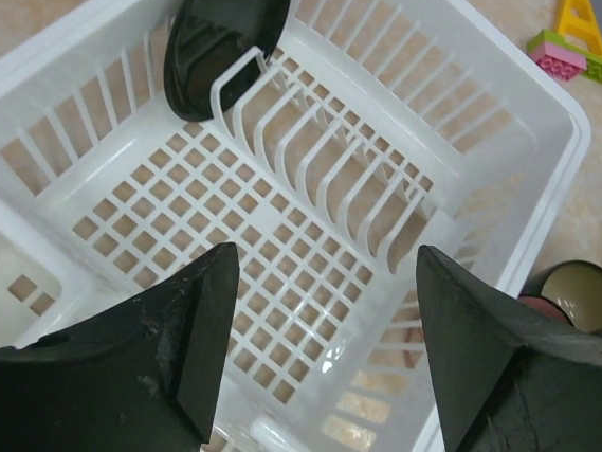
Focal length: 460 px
Would a straight-line move of 20 cm from the gripper's fingertips be too short to reach the dish rack seen at (401, 140)?

Yes

In this image, would the black plate seen at (233, 13) be right or left of the dish rack seen at (401, 140)?

left

Quick one: in the image, is the dish rack seen at (401, 140) down or up from the black plate seen at (233, 13)?

down

